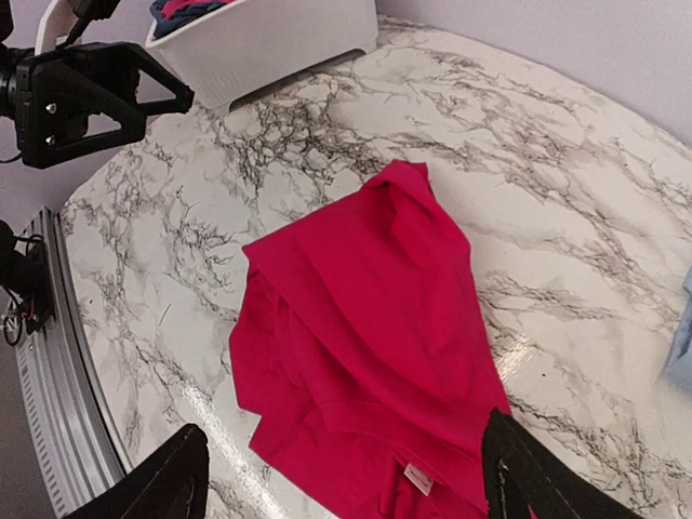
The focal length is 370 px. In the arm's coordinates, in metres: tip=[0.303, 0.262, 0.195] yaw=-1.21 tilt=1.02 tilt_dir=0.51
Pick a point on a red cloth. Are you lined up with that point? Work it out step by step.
Red cloth: pixel (363, 367)
Spot straight below the gripper: (397, 452)
Error right in the picture ≈ -0.017 m
Error up in the picture ≈ 0.058 m
Picture right, in the arm's axes = (cos(yaw), sin(yaw)) = (cos(-1.21), sin(-1.21)) = (0.353, -0.936)
Picture up, in the arm's axes = (-sin(yaw), cos(yaw)) = (0.936, 0.353)
Move = error right × picture right + error up × picture up = -0.017 × (0.353, -0.936) + 0.058 × (0.936, 0.353) = (0.048, 0.036) m
Target = tip + move = (0.303, 0.262) + (0.048, 0.036) = (0.351, 0.298) m
Distance to move = √(0.048² + 0.036²) = 0.060 m
Lined up (within 0.02 m)? 0.060 ≥ 0.02, so no
